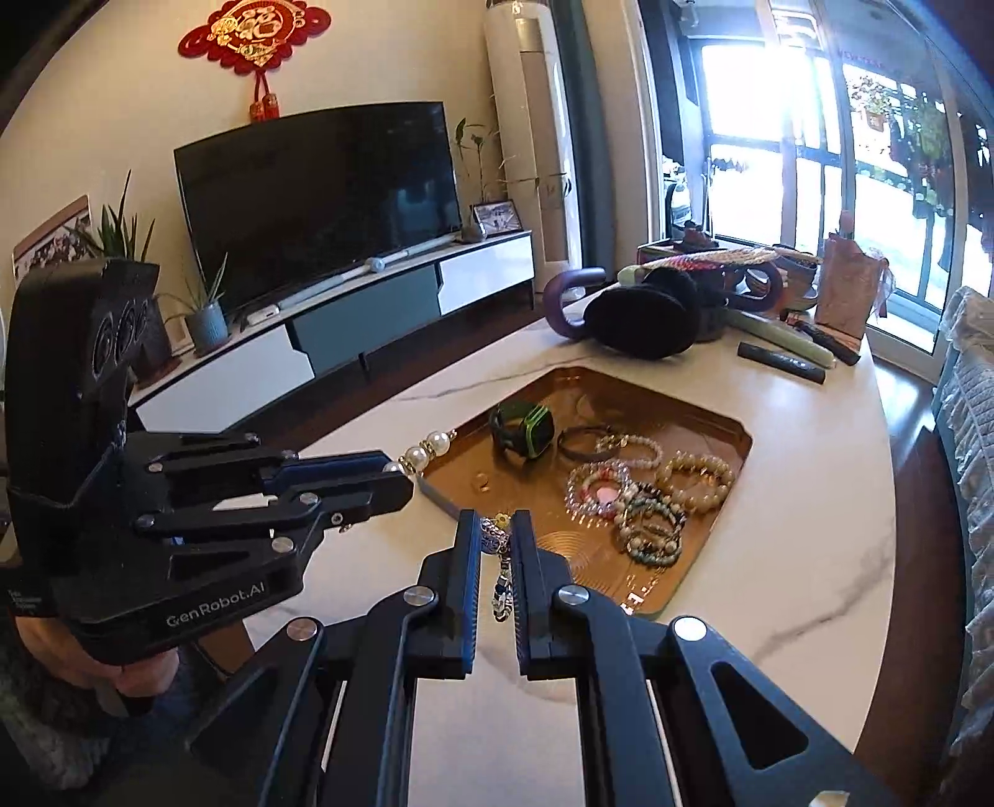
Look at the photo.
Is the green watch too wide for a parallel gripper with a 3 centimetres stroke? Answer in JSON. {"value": true}
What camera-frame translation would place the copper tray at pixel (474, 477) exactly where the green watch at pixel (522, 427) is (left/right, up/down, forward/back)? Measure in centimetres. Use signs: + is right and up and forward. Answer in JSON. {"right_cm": 4.4, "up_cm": 4.6, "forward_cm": -0.8}
